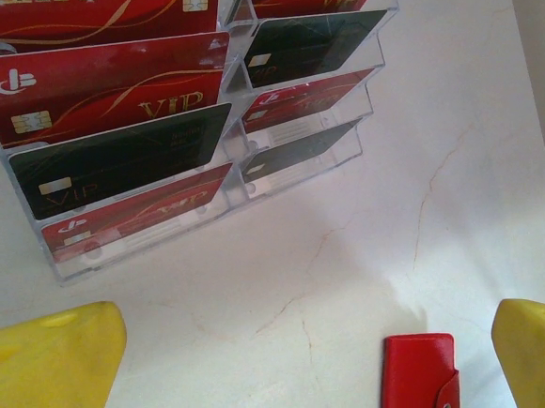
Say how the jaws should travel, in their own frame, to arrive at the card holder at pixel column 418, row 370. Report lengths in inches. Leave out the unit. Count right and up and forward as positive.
[3.6, -7.5, 5.1]
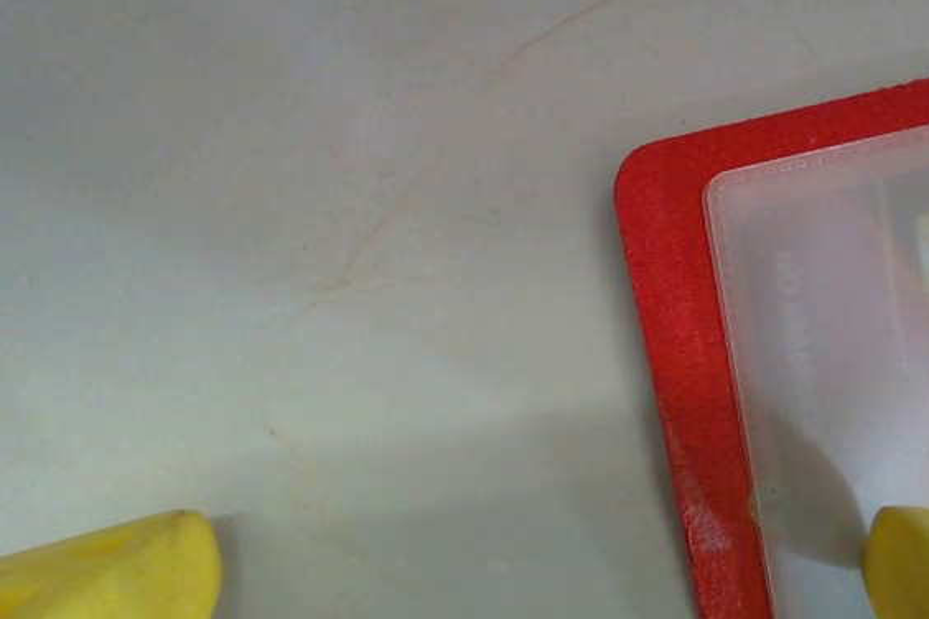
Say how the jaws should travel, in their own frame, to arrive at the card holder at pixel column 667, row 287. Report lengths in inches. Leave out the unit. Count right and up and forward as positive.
[0.7, 1.3, 0.6]
